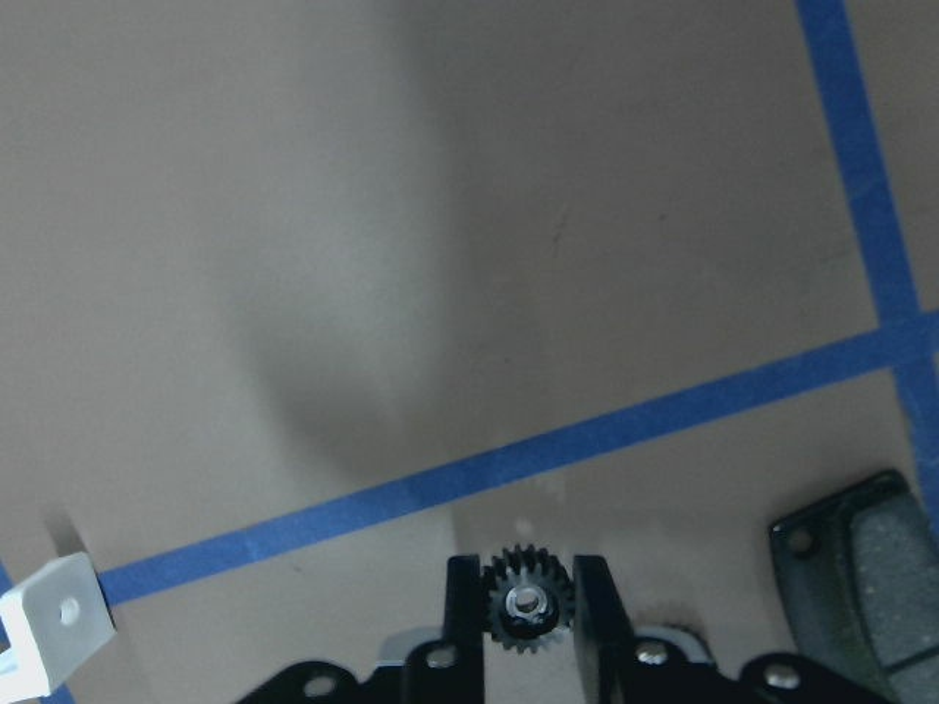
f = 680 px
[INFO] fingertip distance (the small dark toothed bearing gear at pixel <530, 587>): 1.6 cm.
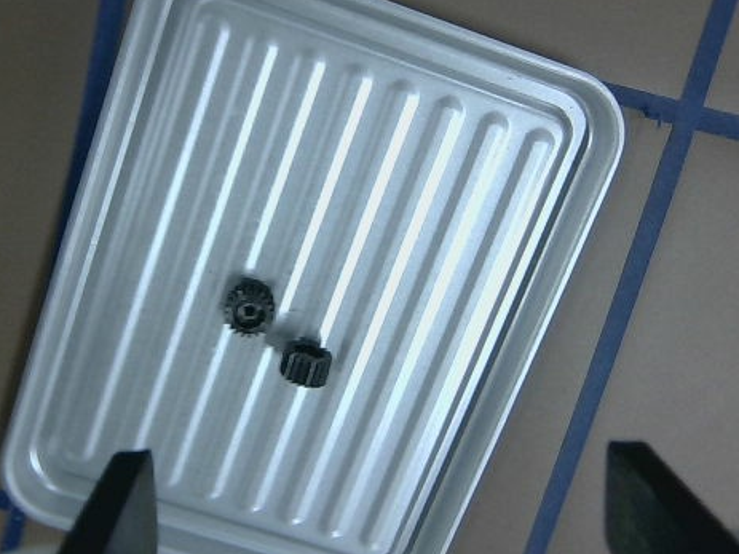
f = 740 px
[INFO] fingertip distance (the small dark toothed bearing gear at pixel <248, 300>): 15.0 cm.
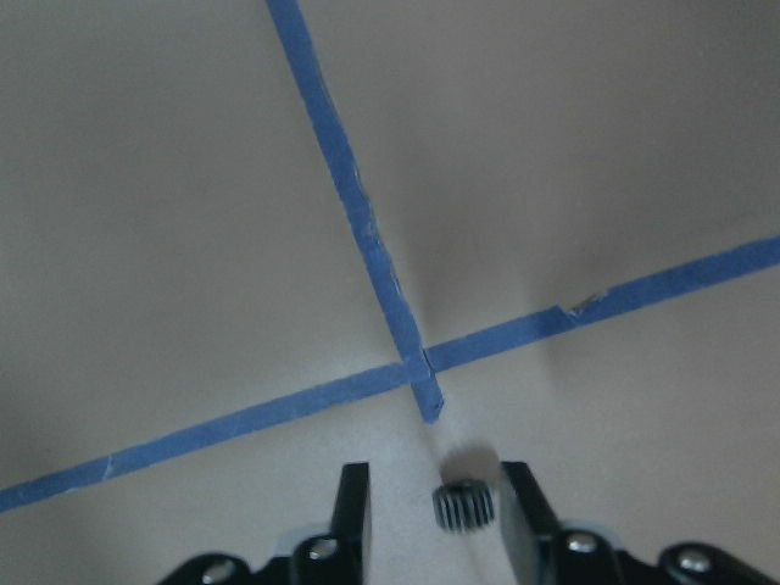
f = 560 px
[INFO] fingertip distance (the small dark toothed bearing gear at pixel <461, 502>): 5.4 cm.
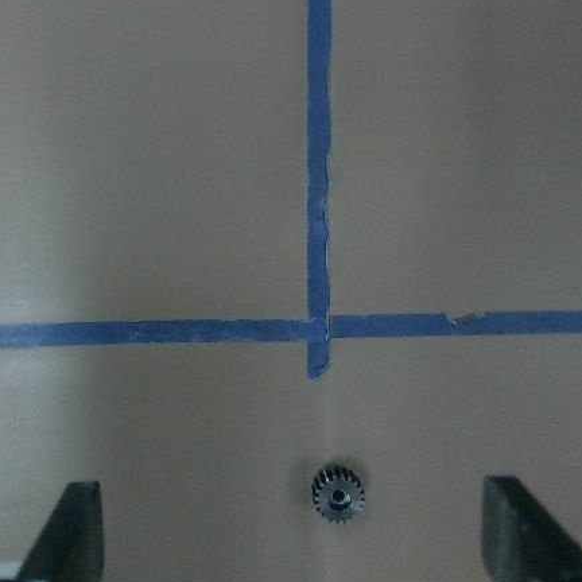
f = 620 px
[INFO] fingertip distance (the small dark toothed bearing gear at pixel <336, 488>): 10.9 cm.
